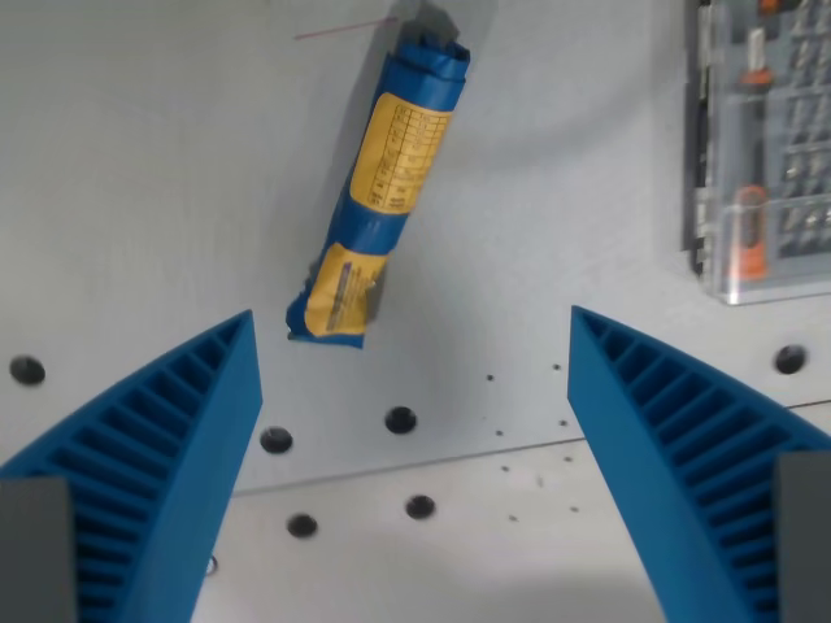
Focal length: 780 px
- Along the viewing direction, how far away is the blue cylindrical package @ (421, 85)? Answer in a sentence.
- Measured from the camera, the blue cylindrical package @ (421, 85) is 32.4 centimeters away.
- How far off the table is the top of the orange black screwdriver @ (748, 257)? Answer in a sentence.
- The top of the orange black screwdriver @ (748, 257) is 2.2 centimeters above the table.
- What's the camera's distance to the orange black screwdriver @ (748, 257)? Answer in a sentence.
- The distance between the camera and the orange black screwdriver @ (748, 257) comes out to 37.6 centimeters.
